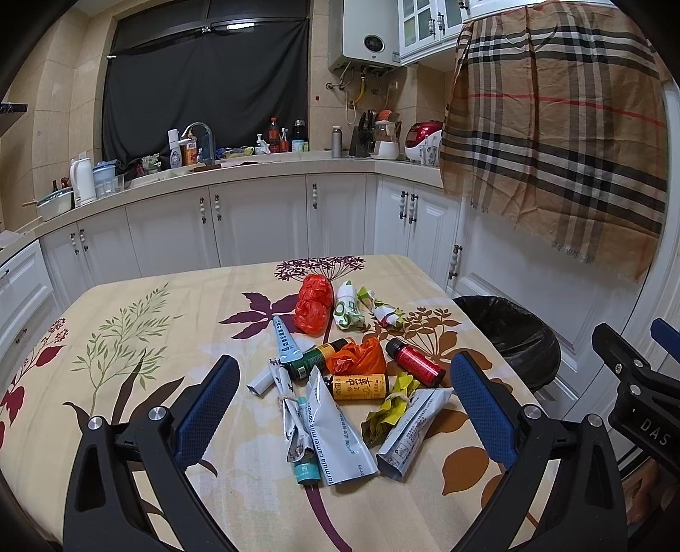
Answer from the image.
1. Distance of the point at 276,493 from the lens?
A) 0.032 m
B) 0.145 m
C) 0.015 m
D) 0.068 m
B
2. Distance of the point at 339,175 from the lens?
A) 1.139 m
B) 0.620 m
A
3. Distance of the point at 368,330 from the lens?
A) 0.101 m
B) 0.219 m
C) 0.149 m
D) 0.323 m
D
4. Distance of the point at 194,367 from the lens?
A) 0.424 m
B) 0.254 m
B
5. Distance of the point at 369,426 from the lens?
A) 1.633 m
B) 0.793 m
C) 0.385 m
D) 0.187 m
D
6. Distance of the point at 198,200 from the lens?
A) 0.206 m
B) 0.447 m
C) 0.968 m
C
